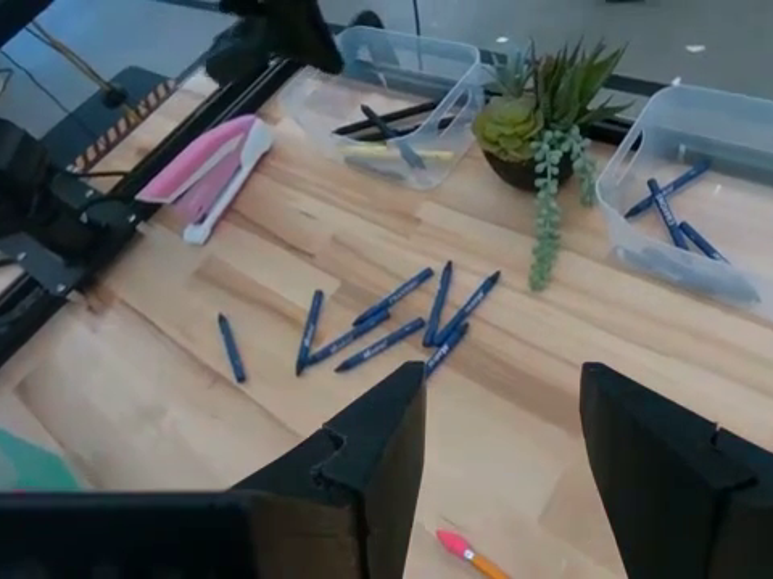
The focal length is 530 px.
Operator: If the blue pen located at 411,283 were shoved sideways into the slim blue crayon located at 698,169, which side of the blue pen located at 411,283 would take the hit, left or right, as the camera sees it?
Robot: right
Operator: Seen by the camera, which item is not farther right, the slim blue crayon located at 698,169 or the blue pen located at 411,283?
Robot: the blue pen
Operator: If the photo were read like a map with north at the top, which of the orange pencil located at 454,544 or the slim blue crayon located at 698,169 would be further south?
Robot: the orange pencil
